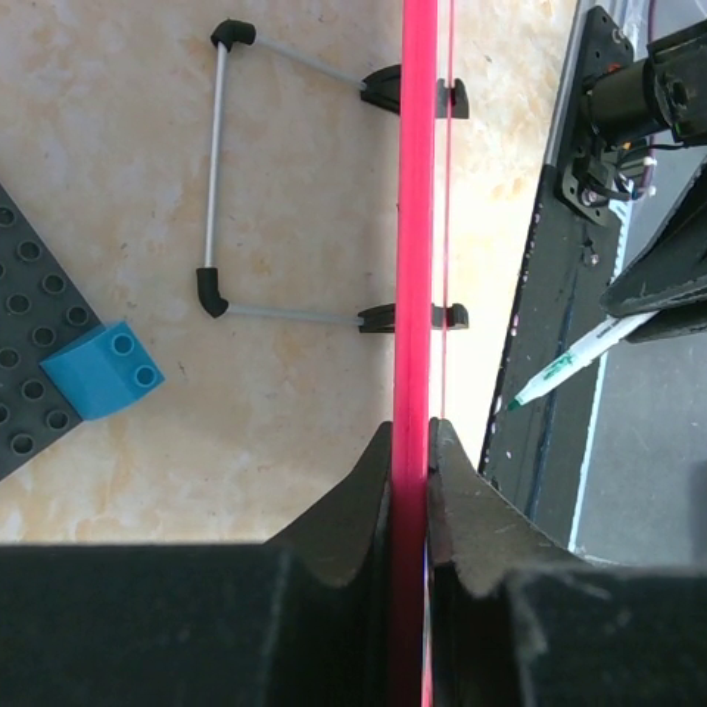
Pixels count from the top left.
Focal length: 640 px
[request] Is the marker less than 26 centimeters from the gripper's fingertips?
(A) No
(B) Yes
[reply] (B) Yes
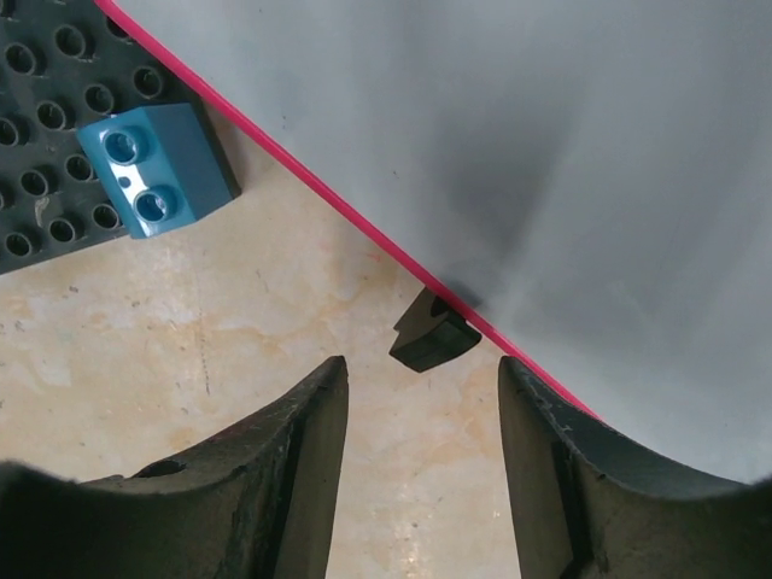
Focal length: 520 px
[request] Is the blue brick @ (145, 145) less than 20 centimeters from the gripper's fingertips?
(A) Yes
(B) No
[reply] (A) Yes
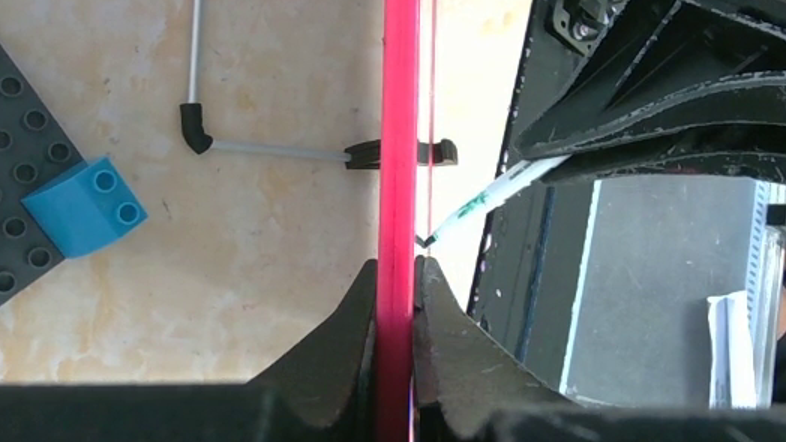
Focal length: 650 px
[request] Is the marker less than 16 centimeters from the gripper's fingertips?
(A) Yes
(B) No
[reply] (A) Yes
